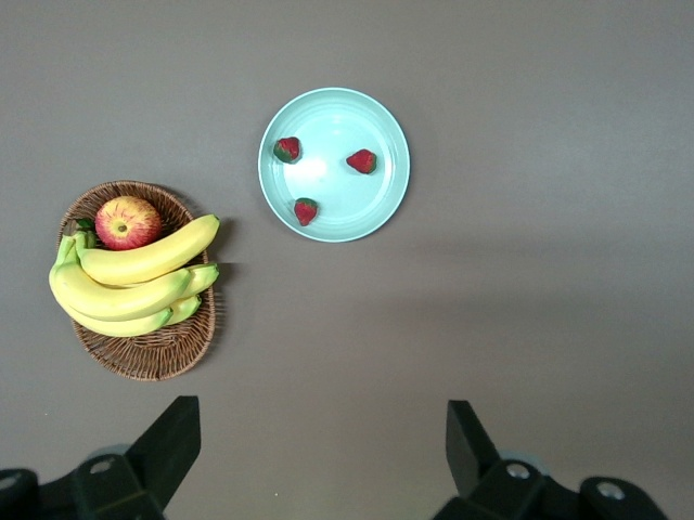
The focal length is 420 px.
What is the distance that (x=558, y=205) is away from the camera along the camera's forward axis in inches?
22.75

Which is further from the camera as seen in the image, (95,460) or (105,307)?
(105,307)

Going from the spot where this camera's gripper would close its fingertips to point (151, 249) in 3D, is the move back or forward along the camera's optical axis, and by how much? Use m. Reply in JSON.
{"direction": "forward", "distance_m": 0.350}

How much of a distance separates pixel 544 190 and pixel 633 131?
0.454 feet

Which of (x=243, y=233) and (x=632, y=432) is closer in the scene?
(x=243, y=233)

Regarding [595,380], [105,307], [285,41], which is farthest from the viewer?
[595,380]

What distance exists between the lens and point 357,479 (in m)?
0.649

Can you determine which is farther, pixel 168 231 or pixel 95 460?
pixel 168 231

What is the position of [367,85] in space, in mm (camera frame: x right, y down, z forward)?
(22, -239, 556)

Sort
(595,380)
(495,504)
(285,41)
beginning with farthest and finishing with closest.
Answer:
(595,380) > (285,41) > (495,504)

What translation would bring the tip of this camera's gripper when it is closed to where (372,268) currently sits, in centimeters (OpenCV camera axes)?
(4.1, -5.7, 43.0)

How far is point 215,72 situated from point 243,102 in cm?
5.3

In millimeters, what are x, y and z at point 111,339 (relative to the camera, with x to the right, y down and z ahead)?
(-340, 106, 592)

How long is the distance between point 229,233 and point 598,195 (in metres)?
0.514

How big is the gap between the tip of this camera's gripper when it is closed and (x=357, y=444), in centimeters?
52.1

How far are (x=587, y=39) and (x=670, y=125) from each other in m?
0.162

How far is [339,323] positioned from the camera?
23.94 inches

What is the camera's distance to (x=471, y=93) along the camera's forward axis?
1.823ft

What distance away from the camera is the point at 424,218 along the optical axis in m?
0.583

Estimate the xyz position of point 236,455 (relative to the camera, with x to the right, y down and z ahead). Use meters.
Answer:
(-0.175, 0.295, 0.645)

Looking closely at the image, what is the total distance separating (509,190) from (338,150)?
239 millimetres

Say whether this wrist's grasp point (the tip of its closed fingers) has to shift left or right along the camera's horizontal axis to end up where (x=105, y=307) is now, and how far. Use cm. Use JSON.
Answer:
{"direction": "left", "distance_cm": 28.1}

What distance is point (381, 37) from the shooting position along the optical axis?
1.792ft

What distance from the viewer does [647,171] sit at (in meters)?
0.569

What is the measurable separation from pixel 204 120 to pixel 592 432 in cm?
72.5

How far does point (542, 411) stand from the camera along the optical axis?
24.69 inches

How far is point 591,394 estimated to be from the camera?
622 millimetres
